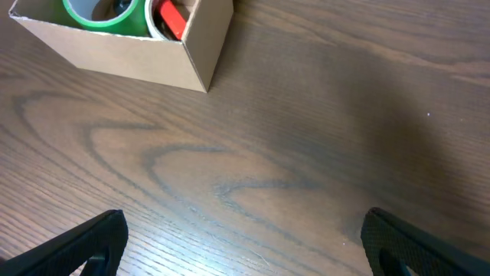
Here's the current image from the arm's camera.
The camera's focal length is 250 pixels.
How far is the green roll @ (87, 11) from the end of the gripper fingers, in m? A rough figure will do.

0.33

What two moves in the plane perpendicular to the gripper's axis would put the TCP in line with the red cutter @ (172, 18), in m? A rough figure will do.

left by 0.09, then up by 0.08

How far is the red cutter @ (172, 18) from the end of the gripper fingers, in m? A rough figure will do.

0.29

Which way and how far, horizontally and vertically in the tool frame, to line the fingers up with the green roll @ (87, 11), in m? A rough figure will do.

left by 0.19, then up by 0.09

